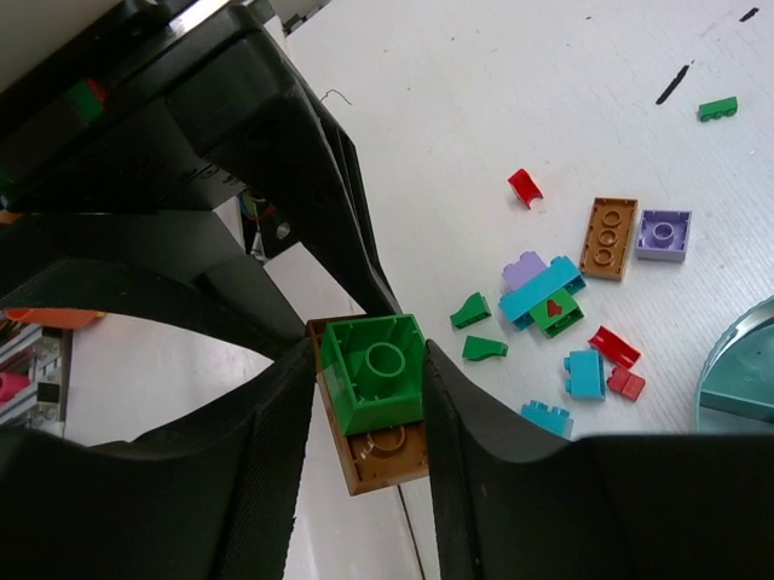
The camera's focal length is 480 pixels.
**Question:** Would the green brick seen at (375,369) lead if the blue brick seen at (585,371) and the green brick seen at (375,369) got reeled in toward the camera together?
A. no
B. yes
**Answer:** B.

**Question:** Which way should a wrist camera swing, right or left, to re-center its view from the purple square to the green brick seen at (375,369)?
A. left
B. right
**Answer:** A.

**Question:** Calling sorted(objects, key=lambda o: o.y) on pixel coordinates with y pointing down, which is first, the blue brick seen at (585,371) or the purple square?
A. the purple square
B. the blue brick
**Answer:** A.

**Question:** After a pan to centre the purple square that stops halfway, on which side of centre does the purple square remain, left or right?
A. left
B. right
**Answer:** B.

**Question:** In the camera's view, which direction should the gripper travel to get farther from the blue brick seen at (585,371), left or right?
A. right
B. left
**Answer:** B.

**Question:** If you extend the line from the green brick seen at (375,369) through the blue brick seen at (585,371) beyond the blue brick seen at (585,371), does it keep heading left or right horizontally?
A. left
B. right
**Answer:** B.

